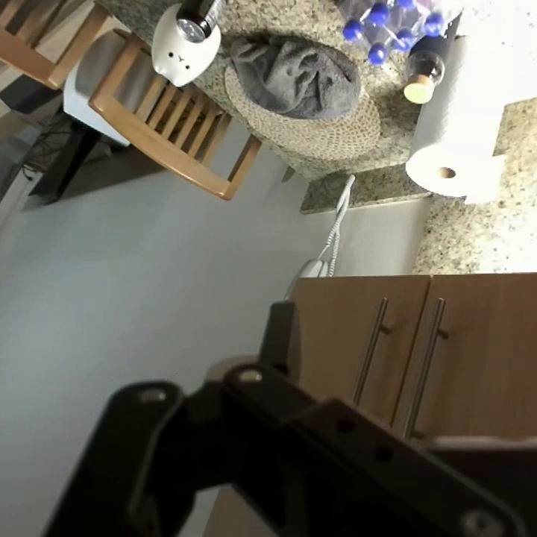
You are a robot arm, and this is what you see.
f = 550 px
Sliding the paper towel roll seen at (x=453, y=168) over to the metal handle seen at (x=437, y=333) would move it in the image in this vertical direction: down.
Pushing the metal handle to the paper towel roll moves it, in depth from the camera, farther
